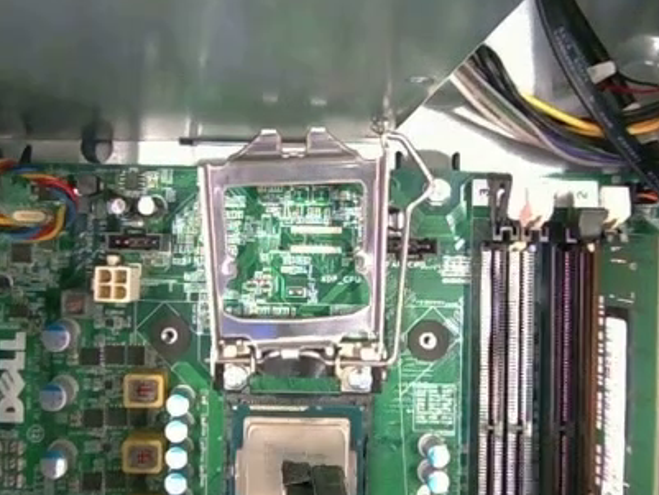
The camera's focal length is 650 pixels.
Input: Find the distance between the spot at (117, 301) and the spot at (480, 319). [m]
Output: Just about 0.106 metres.
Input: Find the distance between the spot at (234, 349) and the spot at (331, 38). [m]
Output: Just about 0.109 metres.
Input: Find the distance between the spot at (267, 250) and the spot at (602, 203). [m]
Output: Just about 0.093 metres.
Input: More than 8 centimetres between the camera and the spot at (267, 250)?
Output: yes
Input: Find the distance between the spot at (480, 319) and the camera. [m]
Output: Depth: 0.193 metres.
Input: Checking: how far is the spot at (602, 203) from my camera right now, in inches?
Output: Approximately 7.1 inches.
